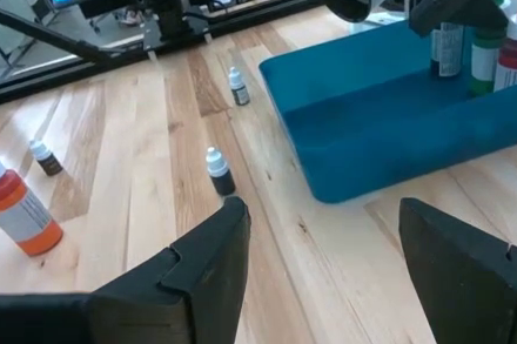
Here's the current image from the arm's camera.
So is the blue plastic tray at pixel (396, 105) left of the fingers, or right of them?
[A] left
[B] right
B
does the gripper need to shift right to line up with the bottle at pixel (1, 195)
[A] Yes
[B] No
B
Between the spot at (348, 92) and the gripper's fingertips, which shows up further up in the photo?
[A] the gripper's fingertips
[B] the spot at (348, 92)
B
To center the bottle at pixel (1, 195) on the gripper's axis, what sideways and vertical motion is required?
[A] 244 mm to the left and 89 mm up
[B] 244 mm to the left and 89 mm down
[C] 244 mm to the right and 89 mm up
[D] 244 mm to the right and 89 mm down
B
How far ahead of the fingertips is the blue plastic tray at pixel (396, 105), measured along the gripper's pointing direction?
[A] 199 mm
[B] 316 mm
B
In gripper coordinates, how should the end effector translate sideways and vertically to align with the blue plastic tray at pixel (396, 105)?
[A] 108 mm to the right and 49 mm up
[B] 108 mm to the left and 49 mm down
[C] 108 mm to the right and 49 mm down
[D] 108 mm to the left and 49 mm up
C
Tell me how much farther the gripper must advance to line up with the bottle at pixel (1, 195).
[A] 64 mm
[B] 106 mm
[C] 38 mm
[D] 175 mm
D
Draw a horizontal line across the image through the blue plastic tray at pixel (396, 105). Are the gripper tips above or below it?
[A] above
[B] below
B
